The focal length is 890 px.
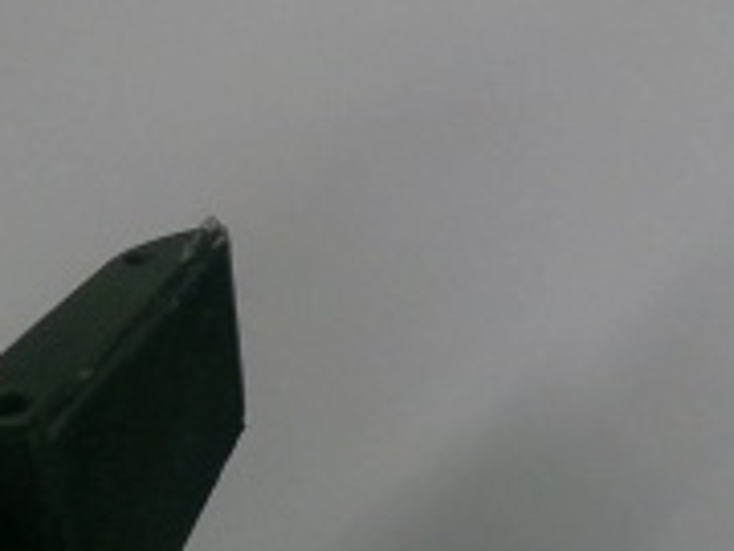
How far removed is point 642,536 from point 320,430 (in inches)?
2.18

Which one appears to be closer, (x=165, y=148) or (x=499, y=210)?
(x=499, y=210)

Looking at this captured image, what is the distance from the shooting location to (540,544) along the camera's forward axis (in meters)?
0.14

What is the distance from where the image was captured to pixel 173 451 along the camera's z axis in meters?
0.09

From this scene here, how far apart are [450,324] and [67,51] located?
11.7 cm

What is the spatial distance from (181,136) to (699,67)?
0.11 metres

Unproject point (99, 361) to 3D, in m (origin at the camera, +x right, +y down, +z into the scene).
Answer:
(-0.021, 0.007, 0.075)

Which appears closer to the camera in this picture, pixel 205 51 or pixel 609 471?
pixel 609 471

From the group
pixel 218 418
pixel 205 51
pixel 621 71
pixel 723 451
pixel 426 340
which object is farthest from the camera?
pixel 205 51

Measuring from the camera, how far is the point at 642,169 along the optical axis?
166mm

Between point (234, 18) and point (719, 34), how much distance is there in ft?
0.36

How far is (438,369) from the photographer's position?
155mm

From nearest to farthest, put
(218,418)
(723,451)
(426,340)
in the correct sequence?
(218,418) → (723,451) → (426,340)

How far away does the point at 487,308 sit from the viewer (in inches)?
6.24

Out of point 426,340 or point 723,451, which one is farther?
point 426,340

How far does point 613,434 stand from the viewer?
0.14m

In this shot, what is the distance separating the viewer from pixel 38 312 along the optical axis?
178mm

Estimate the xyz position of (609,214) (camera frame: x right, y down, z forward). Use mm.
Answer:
(46, -12, 163)

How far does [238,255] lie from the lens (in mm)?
175

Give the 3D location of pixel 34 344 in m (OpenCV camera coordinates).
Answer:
(-0.027, 0.006, 0.079)

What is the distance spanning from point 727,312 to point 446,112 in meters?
0.07

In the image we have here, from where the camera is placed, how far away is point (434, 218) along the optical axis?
17.0 cm

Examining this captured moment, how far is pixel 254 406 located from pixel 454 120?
2.74 inches
